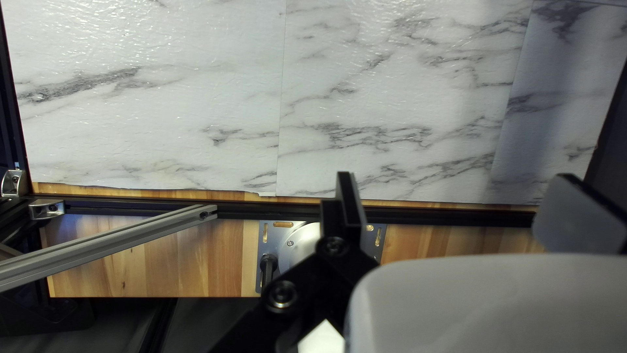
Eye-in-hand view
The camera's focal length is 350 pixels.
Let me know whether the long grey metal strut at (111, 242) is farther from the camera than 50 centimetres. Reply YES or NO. NO
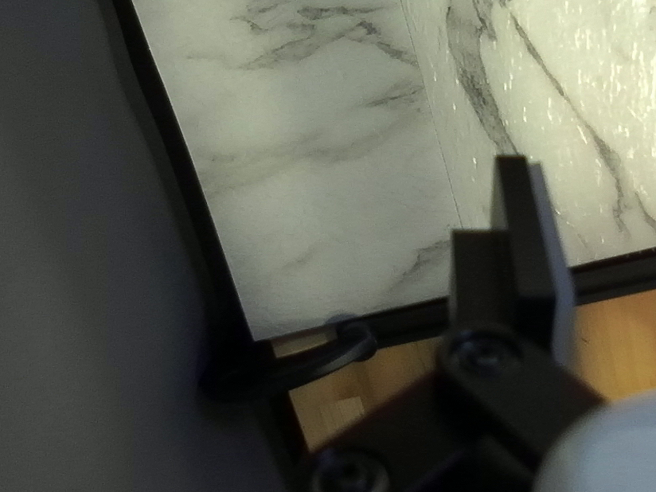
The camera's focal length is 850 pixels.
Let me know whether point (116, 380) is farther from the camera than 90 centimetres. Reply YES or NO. NO
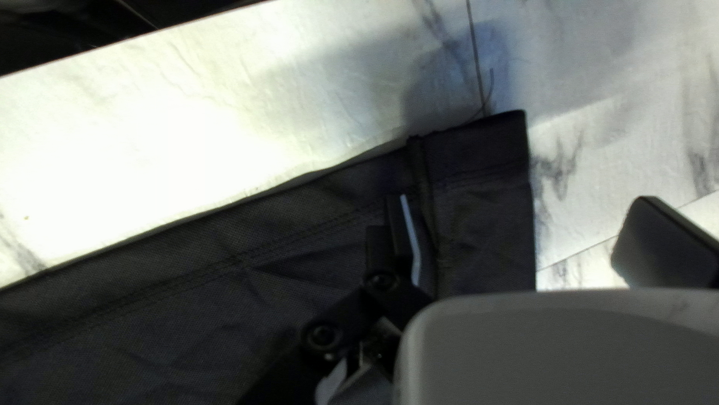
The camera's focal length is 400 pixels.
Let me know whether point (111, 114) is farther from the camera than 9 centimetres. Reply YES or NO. YES
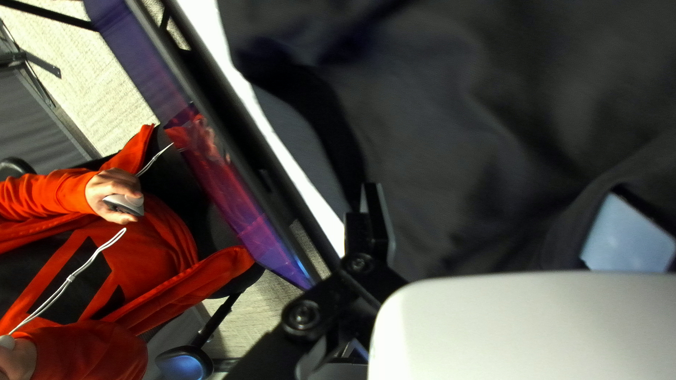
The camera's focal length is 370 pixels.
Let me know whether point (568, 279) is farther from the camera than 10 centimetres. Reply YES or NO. NO
